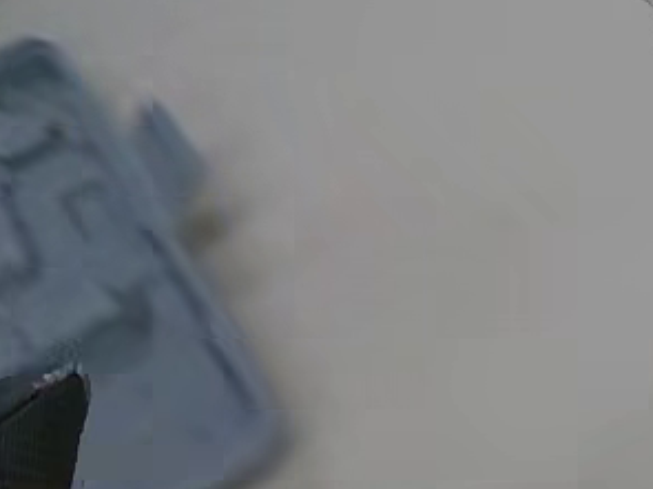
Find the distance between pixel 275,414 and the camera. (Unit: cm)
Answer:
23.6 centimetres or so.
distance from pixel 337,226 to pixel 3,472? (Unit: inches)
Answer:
approx 8.8 inches
